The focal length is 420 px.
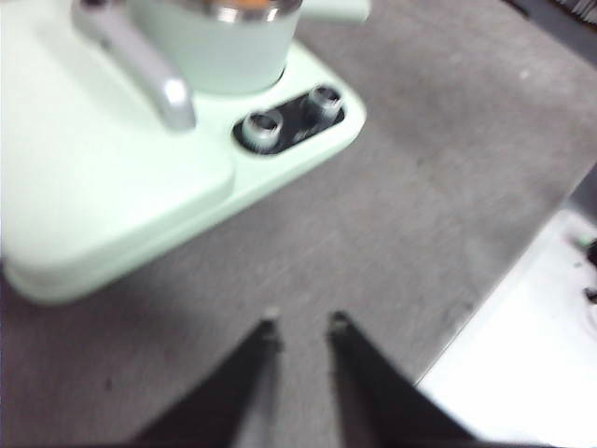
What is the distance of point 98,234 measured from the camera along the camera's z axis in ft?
0.871

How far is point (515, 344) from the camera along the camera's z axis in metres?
0.410

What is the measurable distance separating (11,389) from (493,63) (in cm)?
72.9

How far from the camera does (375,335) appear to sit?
1.215 feet

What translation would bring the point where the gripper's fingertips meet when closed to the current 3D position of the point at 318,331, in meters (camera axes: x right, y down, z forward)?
(0.010, 0.061, 0.236)

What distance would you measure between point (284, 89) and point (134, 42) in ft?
0.502

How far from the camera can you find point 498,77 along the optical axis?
2.151ft

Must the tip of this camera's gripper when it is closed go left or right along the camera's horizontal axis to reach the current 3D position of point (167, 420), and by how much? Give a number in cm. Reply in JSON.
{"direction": "left", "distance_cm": 2.5}

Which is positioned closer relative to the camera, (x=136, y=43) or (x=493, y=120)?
(x=136, y=43)

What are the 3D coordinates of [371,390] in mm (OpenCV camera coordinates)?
(12, 31, 80)

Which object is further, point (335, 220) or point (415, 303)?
point (335, 220)

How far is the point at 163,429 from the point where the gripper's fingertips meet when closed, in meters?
0.059

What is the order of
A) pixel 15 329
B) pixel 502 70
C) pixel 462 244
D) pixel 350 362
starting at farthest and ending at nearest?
pixel 502 70
pixel 462 244
pixel 15 329
pixel 350 362

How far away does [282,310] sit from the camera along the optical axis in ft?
1.184

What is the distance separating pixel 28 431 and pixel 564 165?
646 mm

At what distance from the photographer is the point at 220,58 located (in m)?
0.355

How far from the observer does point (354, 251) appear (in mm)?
412

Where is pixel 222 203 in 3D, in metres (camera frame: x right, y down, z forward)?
(-0.066, -0.017, 0.337)

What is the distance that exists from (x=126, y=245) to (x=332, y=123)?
8.87 inches

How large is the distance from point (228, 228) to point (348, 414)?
0.308 m

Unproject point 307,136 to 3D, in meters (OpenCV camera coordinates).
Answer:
(0.002, -0.081, 0.393)

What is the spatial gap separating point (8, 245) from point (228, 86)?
0.715ft

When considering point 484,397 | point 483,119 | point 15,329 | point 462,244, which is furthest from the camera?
point 483,119

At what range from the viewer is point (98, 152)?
0.294 m

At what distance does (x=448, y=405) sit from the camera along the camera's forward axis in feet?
1.183

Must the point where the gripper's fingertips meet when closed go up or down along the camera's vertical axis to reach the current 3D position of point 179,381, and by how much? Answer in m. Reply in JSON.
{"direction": "down", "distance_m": 0.085}
